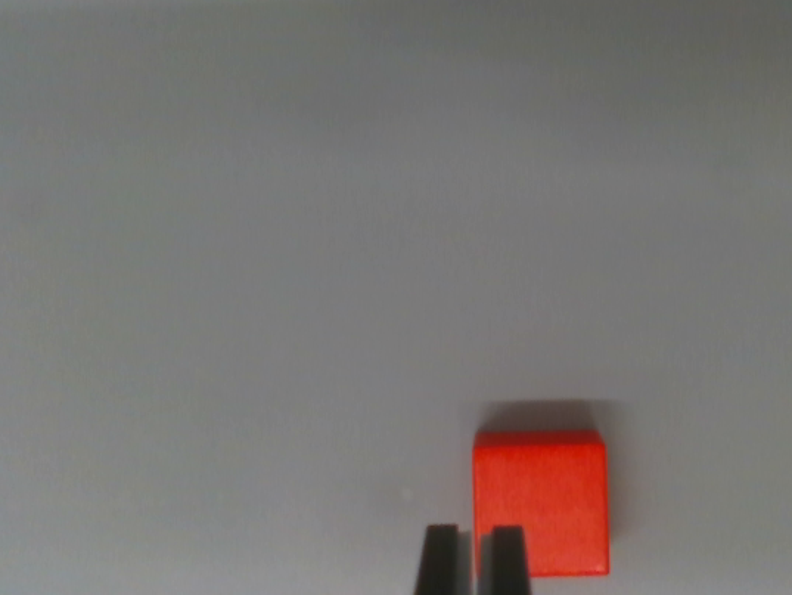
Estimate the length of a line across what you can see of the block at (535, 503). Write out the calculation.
True span ≈ 4.3 cm
Edges: (475, 505), (607, 502)
Span in the image = √((607 - 475)² + (505 - 502)²) = 132 px
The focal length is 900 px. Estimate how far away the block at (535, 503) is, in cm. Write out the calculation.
Depth = focal length · true span / span in the image = 900 · 4.3 / 132 = 29.3 cm
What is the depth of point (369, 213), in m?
0.32
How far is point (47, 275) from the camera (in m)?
0.32
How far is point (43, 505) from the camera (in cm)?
32.0
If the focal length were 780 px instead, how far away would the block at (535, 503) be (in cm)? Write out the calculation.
Depth = focal length · true span / span in the image = 780 · 4.3 / 132 = 25.4 cm
